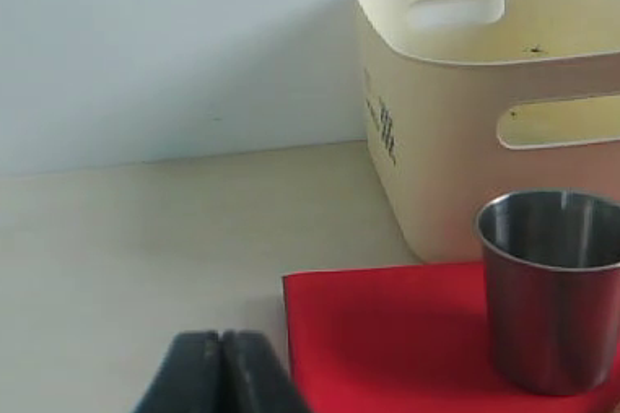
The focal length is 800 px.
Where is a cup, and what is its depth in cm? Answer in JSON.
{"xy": [560, 286], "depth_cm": 34.5}
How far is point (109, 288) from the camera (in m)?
0.522
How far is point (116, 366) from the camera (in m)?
0.450
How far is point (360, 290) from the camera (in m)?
0.467
